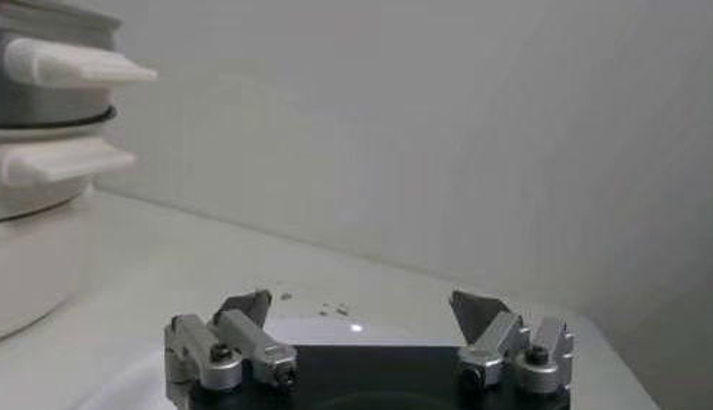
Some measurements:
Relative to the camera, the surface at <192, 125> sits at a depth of sixty centimetres.
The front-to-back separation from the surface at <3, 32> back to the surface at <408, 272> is thirty-four centimetres.
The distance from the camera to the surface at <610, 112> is fifty-three centimetres.
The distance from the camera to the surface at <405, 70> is fifty-five centimetres.
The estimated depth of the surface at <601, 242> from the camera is fifty-six centimetres.
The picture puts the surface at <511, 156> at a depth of fifty-five centimetres.
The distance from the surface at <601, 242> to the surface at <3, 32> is fifty-eight centimetres.
